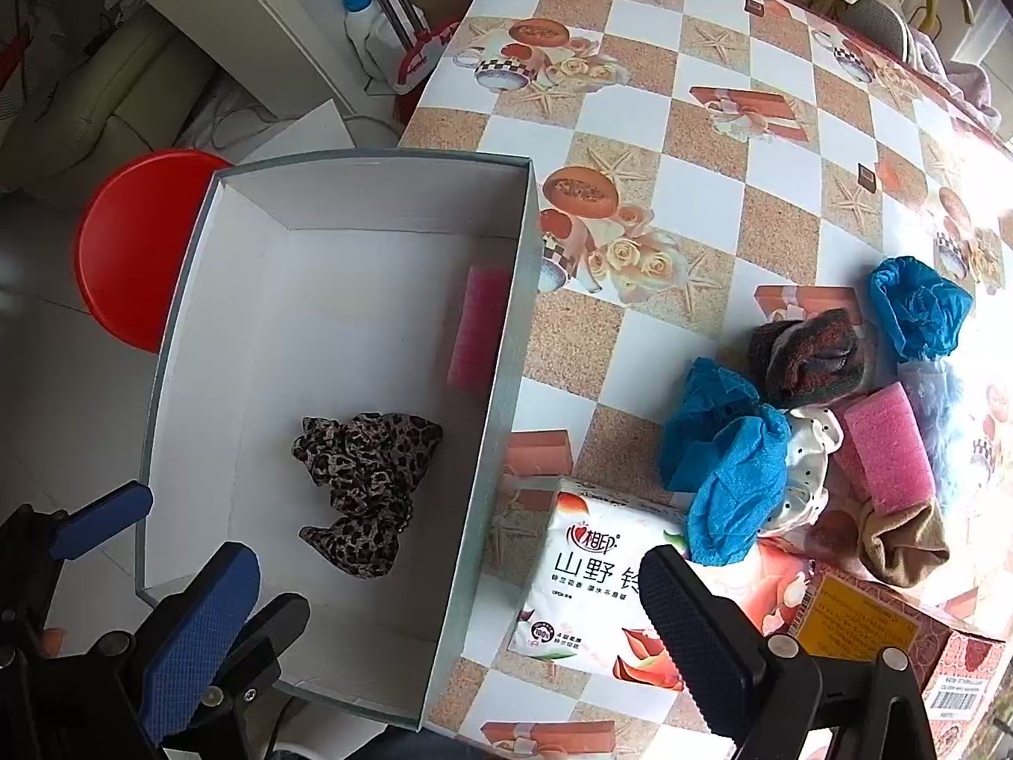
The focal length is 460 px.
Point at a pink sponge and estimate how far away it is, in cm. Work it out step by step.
Position in the image: (485, 300)
Opposite edges: (467, 389), (492, 267)
Size in pixels = sqrt((492 - 467)^2 + (389 - 267)^2) = 125 px
Real size ≈ 6.9 cm
Distance = focal length * real size / size in pixels = 460 * 6.9 / 125 = 25.4 cm
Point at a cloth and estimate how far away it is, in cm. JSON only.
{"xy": [800, 360], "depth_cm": 18.4}
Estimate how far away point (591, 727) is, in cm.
25.3
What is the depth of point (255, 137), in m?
1.064
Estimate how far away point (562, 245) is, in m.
0.286
